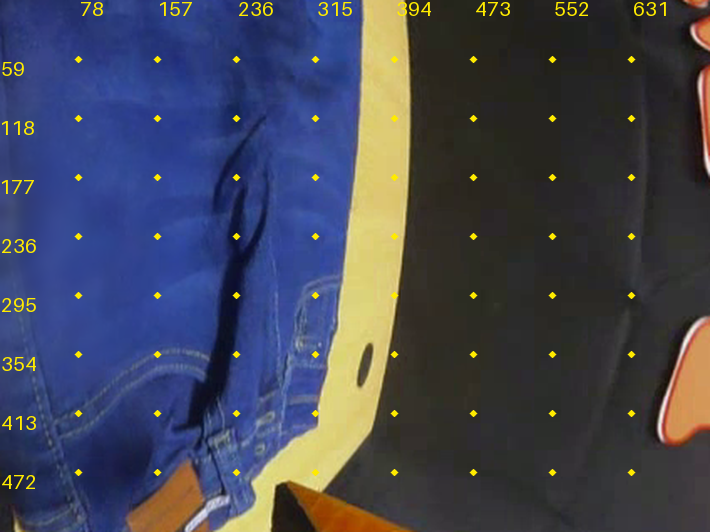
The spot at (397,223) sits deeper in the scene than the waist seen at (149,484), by 42 cm.
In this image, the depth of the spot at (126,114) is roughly 15 cm.
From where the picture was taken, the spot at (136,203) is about 16 cm away.
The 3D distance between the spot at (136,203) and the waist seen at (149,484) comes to 12 cm.
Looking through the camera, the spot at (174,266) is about 18 cm away.
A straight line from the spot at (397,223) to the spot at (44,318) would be 50 cm long.
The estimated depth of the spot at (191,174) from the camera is 19 cm.
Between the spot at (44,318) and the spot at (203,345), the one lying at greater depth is the spot at (203,345).
